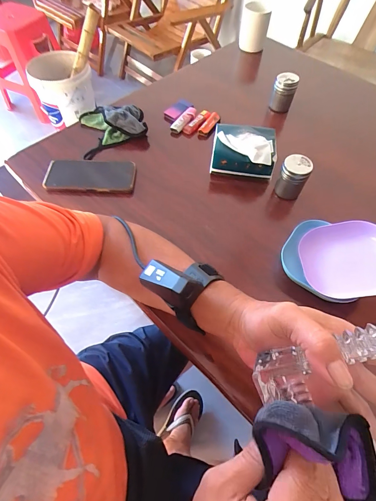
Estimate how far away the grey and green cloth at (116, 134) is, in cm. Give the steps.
Edge pixels: (83, 157), (147, 128)
Physical size parallel to the image plane ≈ 15.4 cm
Size in pixels = √((147 - 83)² + (157 - 128)²) = 70 px
Focal length ≈ 280 px
Distance = focal length · physical size / size in pixels = 280 · 15.4 / 70 = 61.6 cm
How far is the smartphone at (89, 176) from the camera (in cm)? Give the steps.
Edge pixels: (45, 175), (135, 178)
Physical size parallel to the image plane ≈ 17.4 cm
Size in pixels = √((135 - 45)² + (178 - 175)²) = 90 px
Distance = focal length · physical size / size in pixels = 280 · 17.4 / 90 = 54.1 cm
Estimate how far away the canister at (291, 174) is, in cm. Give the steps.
Edge pixels: (304, 155), (282, 199)
Physical size parallel to the image plane ≈ 9.2 cm
Size in pixels = √((304 - 282)² + (199 - 155)²) = 49 px
Distance = focal length · physical size / size in pixels = 280 · 9.2 / 49 = 52.6 cm
